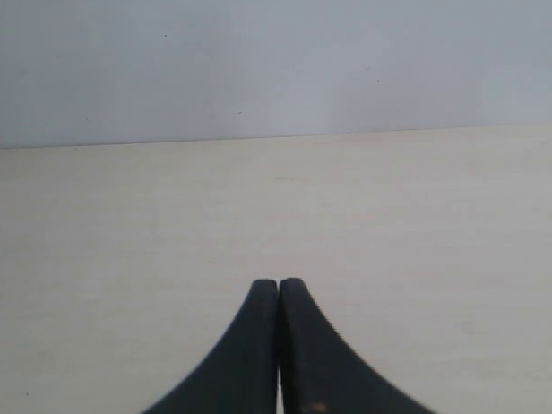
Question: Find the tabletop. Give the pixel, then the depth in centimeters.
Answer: [418, 225], 44.7 cm

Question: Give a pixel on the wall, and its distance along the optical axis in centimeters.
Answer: [275, 63], 61.3 cm

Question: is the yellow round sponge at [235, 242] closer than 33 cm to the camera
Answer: Not in frame

